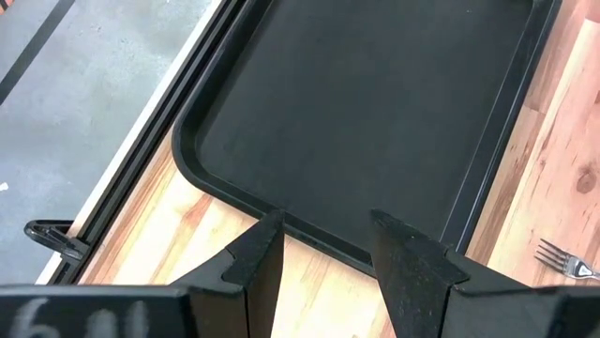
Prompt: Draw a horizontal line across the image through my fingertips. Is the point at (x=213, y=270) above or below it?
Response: Below

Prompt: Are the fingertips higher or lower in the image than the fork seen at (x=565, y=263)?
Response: Higher

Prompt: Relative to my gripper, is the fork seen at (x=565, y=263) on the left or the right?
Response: Right

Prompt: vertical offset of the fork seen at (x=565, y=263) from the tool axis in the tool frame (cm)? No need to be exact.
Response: 15cm down

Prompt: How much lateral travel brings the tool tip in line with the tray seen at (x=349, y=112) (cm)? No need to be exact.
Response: 5cm right

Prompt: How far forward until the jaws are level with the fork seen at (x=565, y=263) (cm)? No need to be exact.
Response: 18cm

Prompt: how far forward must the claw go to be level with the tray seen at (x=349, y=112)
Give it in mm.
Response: 281mm

